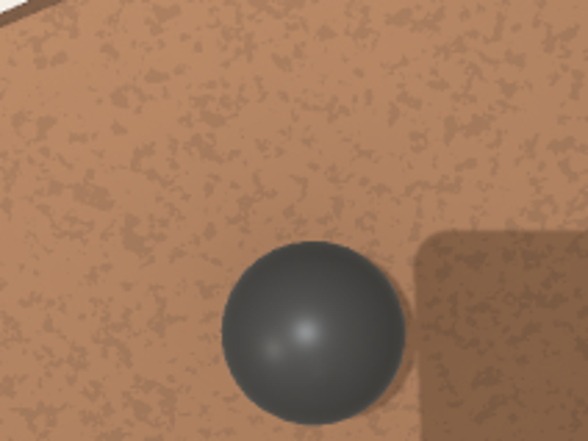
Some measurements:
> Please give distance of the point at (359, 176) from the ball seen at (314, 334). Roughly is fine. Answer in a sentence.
The segment joining the point at (359, 176) and the ball seen at (314, 334) has a length of 5 centimetres.
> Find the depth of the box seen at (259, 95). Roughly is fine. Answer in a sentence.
Relative to the camera, the box seen at (259, 95) sits at a depth of 27 centimetres.
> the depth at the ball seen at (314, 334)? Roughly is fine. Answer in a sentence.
The ball seen at (314, 334) appears at a camera distance of 25 centimetres.
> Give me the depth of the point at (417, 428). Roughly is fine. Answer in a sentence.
Seen from the camera, the point at (417, 428) lies at a depth of 31 centimetres.
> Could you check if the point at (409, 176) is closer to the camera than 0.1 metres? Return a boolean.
false
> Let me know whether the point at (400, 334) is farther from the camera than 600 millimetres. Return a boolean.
false
